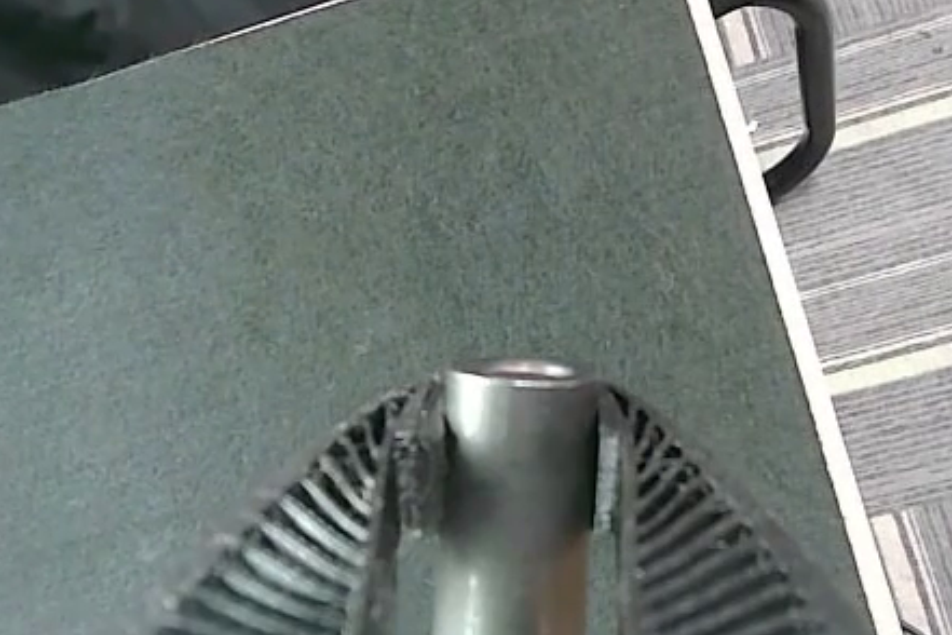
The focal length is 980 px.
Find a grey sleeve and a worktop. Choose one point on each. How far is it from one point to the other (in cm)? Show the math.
Grey sleeve: pixel (512, 521), depth ≈ 12.5 cm
Worktop: pixel (173, 292), depth ≈ 28.6 cm
Offset across the image ≈ 10.4 cm
Depth offset = 28.6 - 12.5 = 16.1 cm
Distance = √(offset across the image² + depth offset²) = √(10.4² + 16.1²) = 19.2 cm
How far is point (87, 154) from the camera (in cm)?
29.7
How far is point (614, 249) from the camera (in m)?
0.262
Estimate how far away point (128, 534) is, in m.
0.278
